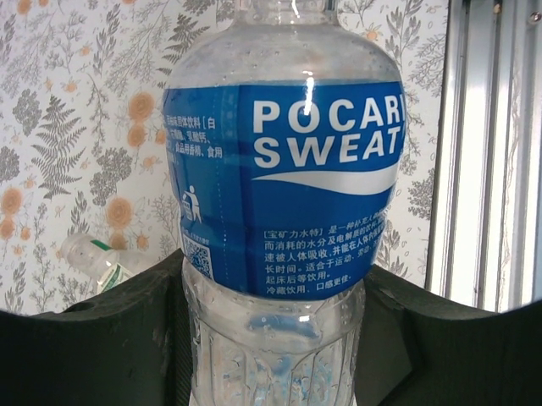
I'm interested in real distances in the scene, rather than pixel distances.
(1) How far do you reckon the point at [167, 297] is from the point at [109, 133]? Roughly is fine. Spell it out.
Solution: forty-three centimetres
(2) How far is the point at [470, 46] to the point at [106, 201]? Roughly is fine. Spell it out.
Solution: forty-seven centimetres
(3) how much behind the point at [470, 46] is the point at [31, 288]
Roughly is fine. Spell it out.
Solution: twelve centimetres
(4) Which has the larger depth value, the point at [246, 77] or the point at [65, 143]?
Solution: the point at [65, 143]
(5) I want to know how far the point at [167, 297] is from the camera. Roughly is fine. Spell it out.
Solution: nine centimetres
